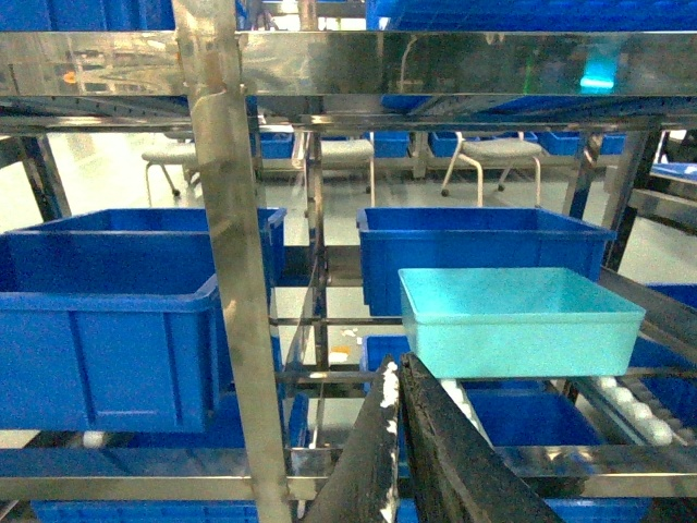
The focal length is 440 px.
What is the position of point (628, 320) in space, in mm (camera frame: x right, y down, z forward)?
(372, 69, 598)

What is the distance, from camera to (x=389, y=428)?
7.4cm

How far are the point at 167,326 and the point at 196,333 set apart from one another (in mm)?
30

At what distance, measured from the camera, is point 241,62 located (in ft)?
0.882

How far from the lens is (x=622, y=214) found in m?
1.048

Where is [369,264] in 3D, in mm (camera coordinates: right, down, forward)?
(24, -13, 835)

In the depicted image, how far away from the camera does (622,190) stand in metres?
1.032

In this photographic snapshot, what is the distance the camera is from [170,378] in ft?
1.520

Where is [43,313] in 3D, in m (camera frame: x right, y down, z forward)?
(-0.318, 0.043, 0.444)

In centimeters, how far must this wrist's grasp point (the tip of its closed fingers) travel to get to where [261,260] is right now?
25.0

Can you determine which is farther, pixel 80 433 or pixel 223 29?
pixel 80 433

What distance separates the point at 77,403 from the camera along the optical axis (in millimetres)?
481

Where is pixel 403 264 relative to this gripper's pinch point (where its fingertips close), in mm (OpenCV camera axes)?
(79, -35, 734)

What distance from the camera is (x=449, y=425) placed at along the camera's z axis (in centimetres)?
7.4

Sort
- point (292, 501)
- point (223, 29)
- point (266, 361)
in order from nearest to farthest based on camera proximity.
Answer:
point (223, 29)
point (266, 361)
point (292, 501)

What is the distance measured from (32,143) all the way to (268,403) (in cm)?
91.4

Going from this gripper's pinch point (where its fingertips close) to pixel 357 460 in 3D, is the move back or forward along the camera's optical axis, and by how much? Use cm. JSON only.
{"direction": "back", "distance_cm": 3.2}

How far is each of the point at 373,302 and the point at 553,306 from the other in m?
0.347

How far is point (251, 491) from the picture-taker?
461 mm

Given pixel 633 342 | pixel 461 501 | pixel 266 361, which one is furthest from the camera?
pixel 633 342

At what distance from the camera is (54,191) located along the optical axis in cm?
101.1

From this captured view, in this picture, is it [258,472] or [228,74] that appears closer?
[228,74]

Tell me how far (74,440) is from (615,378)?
0.741 m

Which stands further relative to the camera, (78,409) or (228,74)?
(78,409)

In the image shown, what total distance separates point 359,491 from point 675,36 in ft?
1.123

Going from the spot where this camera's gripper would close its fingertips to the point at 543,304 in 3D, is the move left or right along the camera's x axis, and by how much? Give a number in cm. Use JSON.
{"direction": "right", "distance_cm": 34.9}

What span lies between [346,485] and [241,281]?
29.2cm
